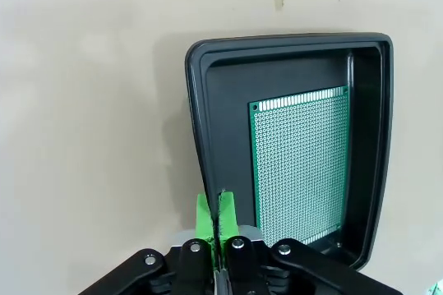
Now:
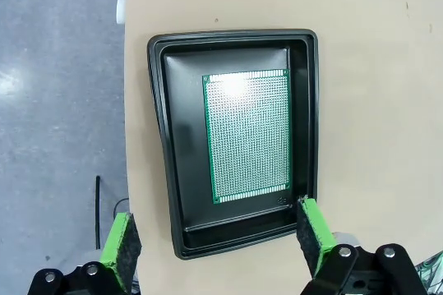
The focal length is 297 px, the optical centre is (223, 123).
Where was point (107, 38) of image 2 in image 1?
hidden
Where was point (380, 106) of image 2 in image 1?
[137, 191]
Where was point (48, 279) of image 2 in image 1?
on the gripper
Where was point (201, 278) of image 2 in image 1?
out of view
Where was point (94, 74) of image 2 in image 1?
hidden
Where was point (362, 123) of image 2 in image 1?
[102, 225]
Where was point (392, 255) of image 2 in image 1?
on the gripper
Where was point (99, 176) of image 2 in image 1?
hidden
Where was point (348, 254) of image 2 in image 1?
on the gripper
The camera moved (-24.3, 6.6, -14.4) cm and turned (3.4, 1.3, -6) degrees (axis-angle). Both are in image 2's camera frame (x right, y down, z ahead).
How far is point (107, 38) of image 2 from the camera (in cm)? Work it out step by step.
Match in image 1: hidden, so can't triangulate
Depth by eye: about 100.1 cm
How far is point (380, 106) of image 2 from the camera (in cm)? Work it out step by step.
Match in image 1: (137, 191)
Lens distortion: too large to triangulate
Depth by eye: about 31.2 cm
